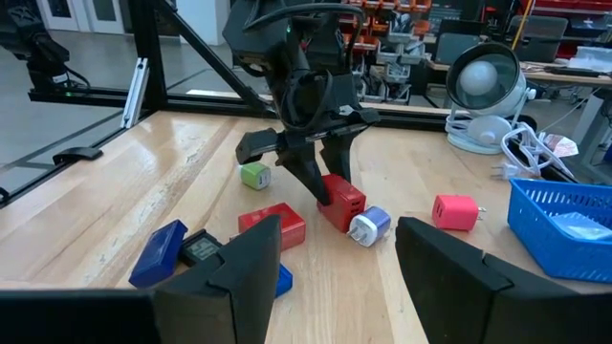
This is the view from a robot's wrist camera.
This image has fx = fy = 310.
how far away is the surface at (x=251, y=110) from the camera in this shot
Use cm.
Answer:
Roughly 66.1 centimeters.
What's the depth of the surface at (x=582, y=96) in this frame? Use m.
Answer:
Looks like 3.605 meters.
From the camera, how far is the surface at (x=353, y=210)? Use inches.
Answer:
13.2 inches, roughly.
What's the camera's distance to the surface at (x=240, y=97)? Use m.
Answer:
0.707 meters.
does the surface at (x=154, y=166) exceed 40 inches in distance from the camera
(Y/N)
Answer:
N.
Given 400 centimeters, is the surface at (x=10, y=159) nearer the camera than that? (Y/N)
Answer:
Y.
